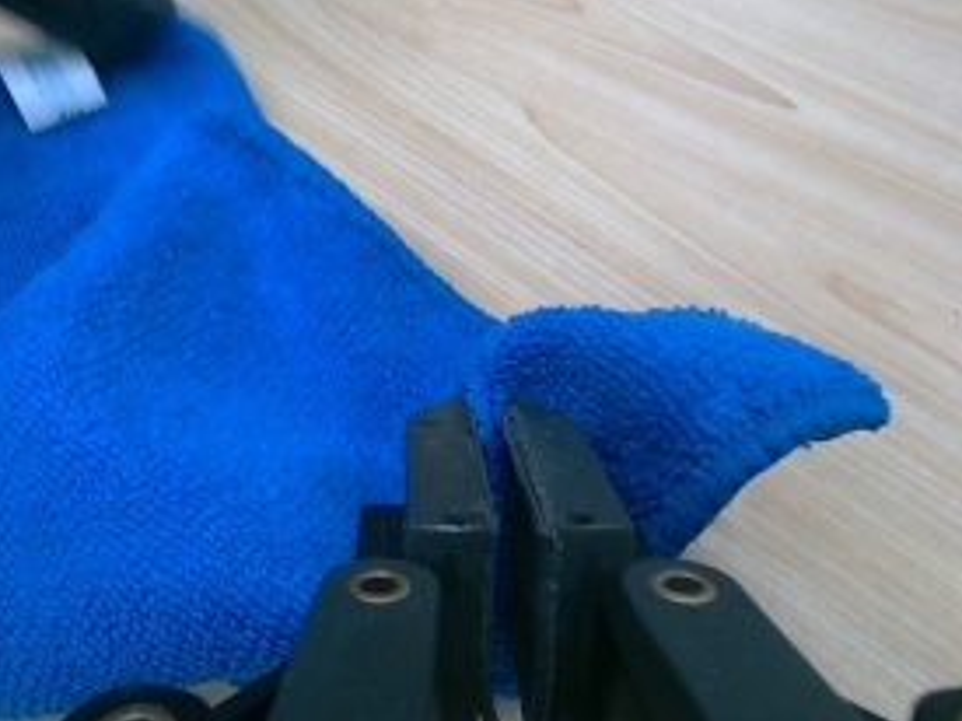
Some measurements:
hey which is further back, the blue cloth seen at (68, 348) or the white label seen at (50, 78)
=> the white label
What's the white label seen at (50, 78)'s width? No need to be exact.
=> 0.02 meters
